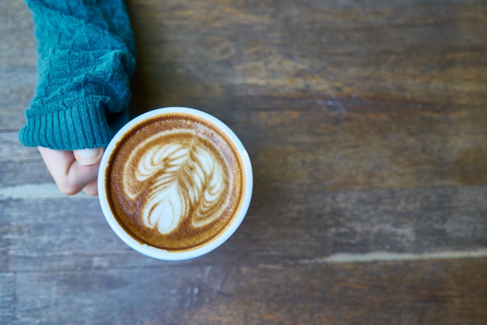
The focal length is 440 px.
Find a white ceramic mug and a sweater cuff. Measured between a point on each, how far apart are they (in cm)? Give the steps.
White ceramic mug: pixel (162, 251), depth ≈ 28.9 cm
Sweater cuff: pixel (73, 126), depth ≈ 29.0 cm
Gap across the image ≈ 10.1 cm
Depth gap = 29.0 − 28.9 = 0.1 cm
Distance = √(gap across the image² + depth gap²) = √(10.1² + 0.1²) = 10.1 cm
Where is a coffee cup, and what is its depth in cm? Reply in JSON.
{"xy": [175, 183], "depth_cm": 29.8}
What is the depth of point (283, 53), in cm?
37.0
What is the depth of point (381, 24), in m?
0.378
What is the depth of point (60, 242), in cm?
35.5
